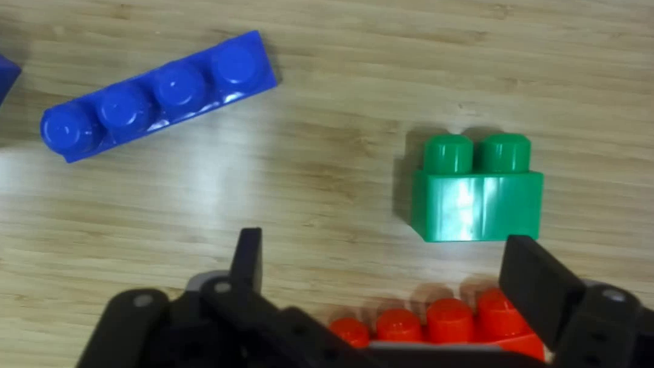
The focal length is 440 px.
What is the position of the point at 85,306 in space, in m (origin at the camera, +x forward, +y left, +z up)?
(0.288, 0.161, -0.082)

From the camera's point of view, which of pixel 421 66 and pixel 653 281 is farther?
pixel 653 281

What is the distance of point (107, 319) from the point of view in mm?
96

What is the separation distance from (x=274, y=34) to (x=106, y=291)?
19.9cm

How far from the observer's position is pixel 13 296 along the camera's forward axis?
11.14 inches

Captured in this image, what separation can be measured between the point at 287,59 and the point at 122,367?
21.6 centimetres

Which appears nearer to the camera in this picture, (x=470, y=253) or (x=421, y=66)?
(x=421, y=66)

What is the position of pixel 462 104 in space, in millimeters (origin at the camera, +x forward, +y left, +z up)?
(283, -84, 50)

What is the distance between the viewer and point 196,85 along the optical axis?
0.228 metres

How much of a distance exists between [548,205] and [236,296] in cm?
25.8

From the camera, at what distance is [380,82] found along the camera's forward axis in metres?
0.276

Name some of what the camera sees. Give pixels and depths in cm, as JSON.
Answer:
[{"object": "two-stud green block", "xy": [478, 207], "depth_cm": 25.7}]

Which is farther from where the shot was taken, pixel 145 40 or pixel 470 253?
pixel 470 253

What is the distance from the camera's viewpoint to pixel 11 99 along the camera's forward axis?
0.259 metres

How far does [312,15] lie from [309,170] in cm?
9.3

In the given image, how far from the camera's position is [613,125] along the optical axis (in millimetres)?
294

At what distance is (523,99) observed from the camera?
286mm

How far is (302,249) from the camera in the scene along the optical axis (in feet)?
0.962
